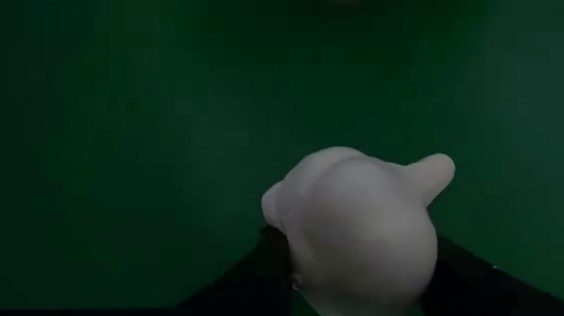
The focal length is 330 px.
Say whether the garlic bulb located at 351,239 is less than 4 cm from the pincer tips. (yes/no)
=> Yes
